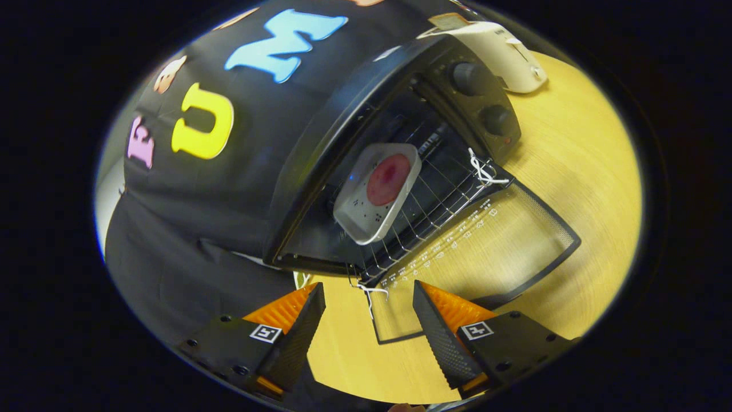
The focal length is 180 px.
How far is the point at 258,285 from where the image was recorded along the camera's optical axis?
580 mm

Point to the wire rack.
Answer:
[434, 201]

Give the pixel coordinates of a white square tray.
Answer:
(374, 194)

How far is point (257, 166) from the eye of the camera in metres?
0.541

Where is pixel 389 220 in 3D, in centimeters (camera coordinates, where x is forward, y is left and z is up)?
(23.8, -2.4, -1.7)

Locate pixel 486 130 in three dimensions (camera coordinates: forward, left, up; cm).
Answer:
(14.2, -11.7, 9.2)

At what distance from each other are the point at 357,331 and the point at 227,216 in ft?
2.390

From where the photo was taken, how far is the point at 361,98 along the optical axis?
116 mm

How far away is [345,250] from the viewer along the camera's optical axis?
30.2cm

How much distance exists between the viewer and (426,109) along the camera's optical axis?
0.460 feet

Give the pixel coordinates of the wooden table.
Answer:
(572, 171)

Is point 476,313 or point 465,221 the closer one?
point 476,313

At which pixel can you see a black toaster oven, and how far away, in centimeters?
(343, 109), 13.5 centimeters

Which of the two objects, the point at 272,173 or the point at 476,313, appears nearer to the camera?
the point at 476,313

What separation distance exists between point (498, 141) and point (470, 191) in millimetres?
78

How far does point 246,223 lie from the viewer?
664 mm

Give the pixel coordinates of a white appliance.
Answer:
[503, 51]

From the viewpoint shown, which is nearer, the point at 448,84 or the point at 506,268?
the point at 448,84

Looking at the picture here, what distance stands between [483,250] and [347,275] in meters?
0.198

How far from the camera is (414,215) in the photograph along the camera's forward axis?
0.259m

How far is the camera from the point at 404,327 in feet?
0.667

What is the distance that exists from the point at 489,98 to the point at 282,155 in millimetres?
602
